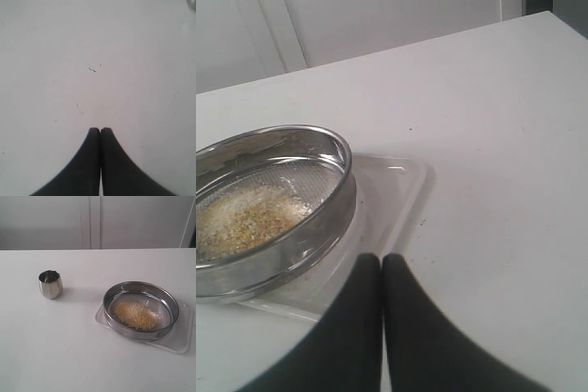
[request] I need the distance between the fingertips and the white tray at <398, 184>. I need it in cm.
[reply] 29.4 cm
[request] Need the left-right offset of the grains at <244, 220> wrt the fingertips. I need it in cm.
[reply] 11.8 cm to the left
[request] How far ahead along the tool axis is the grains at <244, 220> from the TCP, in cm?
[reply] 24.0 cm
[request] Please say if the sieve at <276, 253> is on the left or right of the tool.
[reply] left
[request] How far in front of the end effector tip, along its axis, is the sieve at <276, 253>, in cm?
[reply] 17.0 cm
